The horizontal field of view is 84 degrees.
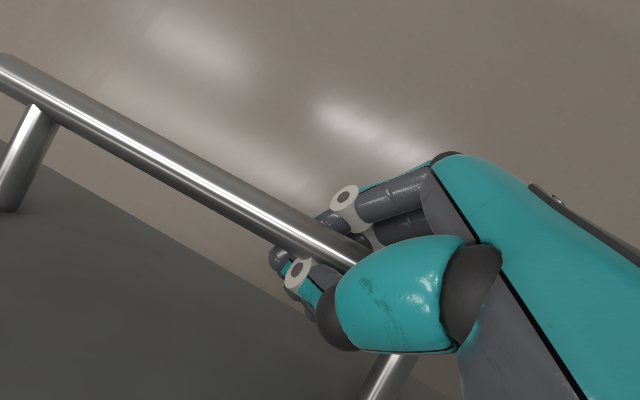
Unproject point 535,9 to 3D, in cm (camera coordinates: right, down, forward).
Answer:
(35.7, -31.6, 59.2)

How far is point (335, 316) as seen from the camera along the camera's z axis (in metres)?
0.073

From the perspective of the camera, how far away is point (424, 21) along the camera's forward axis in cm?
60.9

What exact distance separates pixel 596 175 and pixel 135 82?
2.659ft

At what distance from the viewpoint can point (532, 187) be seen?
6.8 centimetres

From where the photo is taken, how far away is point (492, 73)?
0.597m

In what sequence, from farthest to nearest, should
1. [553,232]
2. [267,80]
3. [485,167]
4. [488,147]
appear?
[267,80]
[488,147]
[485,167]
[553,232]

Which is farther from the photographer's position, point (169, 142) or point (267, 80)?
point (267, 80)

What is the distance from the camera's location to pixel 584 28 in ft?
1.917

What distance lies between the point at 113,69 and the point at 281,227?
2.367 ft

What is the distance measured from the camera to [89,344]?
7.6 centimetres

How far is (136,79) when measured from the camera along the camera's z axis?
658 mm

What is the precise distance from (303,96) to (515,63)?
0.358 m

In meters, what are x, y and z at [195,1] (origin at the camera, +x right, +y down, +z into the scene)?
(-0.226, -0.361, 0.650)

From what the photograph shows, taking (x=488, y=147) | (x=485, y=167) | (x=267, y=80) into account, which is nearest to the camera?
(x=485, y=167)

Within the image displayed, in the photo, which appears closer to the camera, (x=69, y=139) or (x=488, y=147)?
(x=488, y=147)

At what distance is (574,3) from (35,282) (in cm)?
77.7

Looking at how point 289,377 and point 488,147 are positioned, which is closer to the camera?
point 289,377

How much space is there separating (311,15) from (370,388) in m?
0.652

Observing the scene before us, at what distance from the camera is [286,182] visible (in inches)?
24.70

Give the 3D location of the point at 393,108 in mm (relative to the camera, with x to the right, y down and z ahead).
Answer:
(126, -157, 612)

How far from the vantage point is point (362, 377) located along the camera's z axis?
128 mm
